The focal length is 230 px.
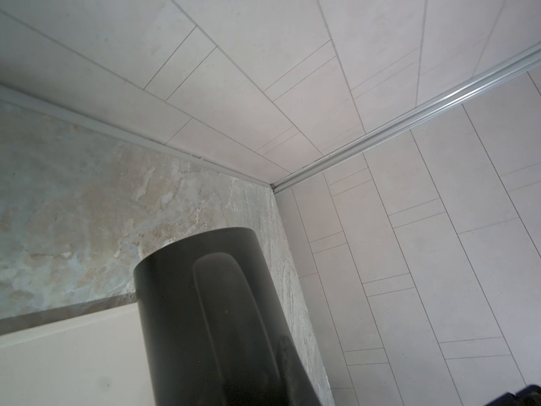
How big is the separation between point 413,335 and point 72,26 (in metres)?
0.896

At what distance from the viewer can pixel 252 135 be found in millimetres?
545

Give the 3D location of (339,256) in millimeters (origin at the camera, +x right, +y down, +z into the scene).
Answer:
(224, 166, 745)

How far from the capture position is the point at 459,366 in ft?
1.920

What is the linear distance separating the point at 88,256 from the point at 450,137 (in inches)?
32.86

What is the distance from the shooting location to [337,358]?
28.08 inches

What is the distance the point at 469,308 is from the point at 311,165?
0.560m

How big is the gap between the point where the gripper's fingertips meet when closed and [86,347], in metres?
0.246

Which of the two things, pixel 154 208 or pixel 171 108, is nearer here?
pixel 154 208

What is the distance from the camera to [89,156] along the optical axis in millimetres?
304

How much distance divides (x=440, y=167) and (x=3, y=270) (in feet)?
2.825

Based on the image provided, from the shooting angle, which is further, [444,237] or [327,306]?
[327,306]

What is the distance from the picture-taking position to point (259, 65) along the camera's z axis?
0.376 meters

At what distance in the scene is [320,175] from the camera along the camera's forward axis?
80.1cm

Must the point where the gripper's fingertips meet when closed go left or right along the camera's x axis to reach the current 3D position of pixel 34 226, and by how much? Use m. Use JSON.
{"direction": "left", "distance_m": 0.247}

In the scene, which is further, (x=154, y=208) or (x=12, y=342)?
(x=154, y=208)

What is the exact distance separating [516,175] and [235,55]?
2.291ft

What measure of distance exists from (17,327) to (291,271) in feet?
1.967

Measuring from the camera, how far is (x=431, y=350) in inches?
24.17

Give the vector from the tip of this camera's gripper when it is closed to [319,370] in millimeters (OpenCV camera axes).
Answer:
(146, 393, 542)

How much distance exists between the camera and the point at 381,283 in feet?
2.242

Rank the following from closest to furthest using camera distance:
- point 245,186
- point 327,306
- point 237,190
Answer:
1. point 237,190
2. point 245,186
3. point 327,306

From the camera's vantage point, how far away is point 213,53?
13.11 inches

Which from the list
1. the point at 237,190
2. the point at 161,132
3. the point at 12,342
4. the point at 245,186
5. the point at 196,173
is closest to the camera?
the point at 12,342

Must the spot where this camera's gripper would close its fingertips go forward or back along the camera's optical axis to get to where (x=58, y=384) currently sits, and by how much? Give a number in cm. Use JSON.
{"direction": "forward", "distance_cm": 10.3}

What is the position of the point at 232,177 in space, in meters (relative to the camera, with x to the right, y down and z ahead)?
(-0.104, -0.060, 0.604)

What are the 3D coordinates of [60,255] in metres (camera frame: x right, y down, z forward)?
(-0.234, 0.055, 0.235)
